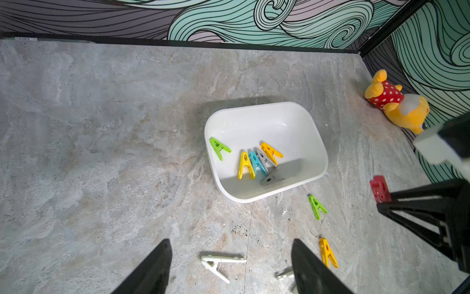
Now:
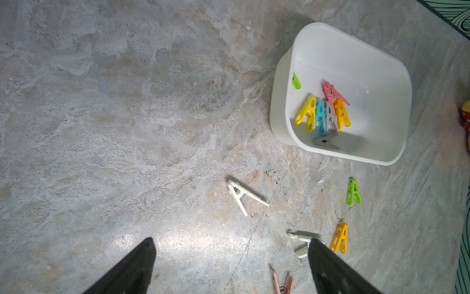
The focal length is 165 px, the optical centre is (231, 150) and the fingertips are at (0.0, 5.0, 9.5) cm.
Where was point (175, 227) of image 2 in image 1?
out of view
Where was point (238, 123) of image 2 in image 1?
[192, 203]
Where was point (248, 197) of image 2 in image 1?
[224, 263]
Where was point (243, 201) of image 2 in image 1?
[222, 269]
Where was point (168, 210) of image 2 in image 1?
out of view
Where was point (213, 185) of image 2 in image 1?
[189, 268]
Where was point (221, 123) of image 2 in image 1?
[178, 210]
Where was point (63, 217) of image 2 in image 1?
out of view
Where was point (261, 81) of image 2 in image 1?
[199, 161]
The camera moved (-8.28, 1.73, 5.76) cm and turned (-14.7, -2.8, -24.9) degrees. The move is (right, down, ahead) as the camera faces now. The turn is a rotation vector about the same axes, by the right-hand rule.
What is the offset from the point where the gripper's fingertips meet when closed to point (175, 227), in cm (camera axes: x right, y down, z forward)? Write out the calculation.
Match in image 1: out of view, so can't triangulate
Depth ≈ 23.5 cm
Right of the camera ≈ -8.0 cm
Down from the camera ≈ 10.3 cm
From the fingertips = (right, down, depth) - fingertips = (-8.0, 10.3, 23.5) - (0.0, 5.0, 9.5) = (-8.0, 5.3, 14.0) cm
Between the fingers? no
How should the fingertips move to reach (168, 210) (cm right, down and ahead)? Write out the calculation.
Match in image 1: out of view, so can't triangulate
Depth ≈ 23.2 cm
Right of the camera ≈ -8.9 cm
Down from the camera ≈ 7.9 cm
From the fingertips = (right, down, depth) - fingertips = (-8.9, 7.9, 23.2) - (0.0, 5.0, 9.5) = (-8.9, 2.9, 13.7) cm
Between the fingers? no
